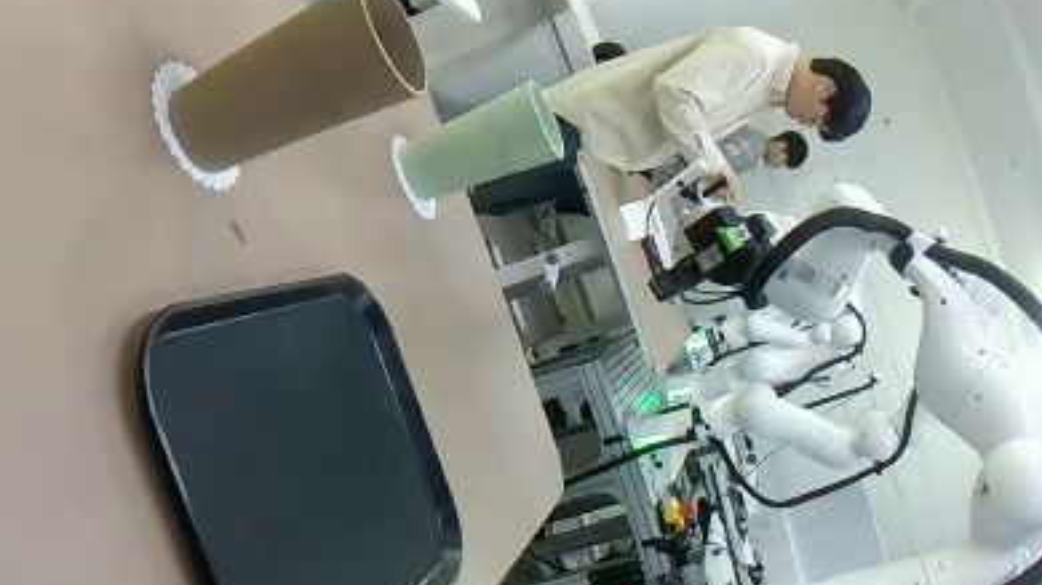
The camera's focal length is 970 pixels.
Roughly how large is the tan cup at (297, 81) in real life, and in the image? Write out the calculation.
True size ≈ 17.0 cm
Endpoints: (179, 141), (406, 27)
Size in pixels = √((406 - 179)² + (141 - 27)²) = 254 px
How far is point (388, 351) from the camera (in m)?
0.807
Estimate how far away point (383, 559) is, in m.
0.709
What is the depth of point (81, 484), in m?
0.444
